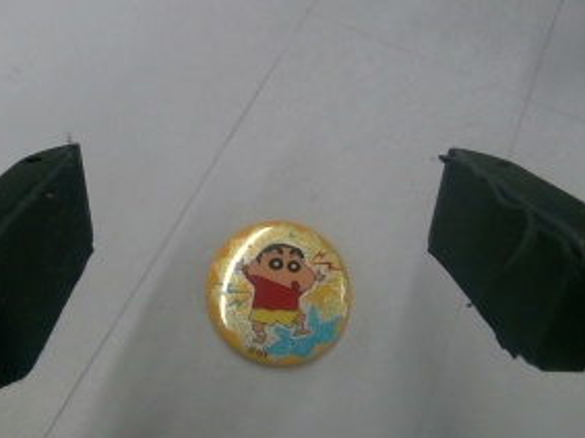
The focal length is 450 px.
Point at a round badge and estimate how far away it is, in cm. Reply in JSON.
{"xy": [278, 286], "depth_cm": 13.6}
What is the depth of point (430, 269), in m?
0.145
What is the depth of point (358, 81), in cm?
17.5
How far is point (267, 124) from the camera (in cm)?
16.6
